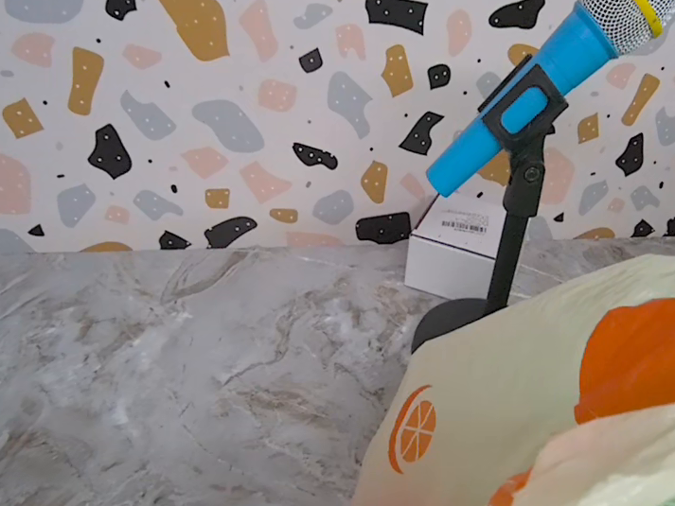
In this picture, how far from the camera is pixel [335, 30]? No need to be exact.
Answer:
Approx. 21 in
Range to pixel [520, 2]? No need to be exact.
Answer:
Approx. 22 in
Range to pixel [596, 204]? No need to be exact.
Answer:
Approx. 26 in
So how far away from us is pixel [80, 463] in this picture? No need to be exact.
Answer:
Approx. 16 in
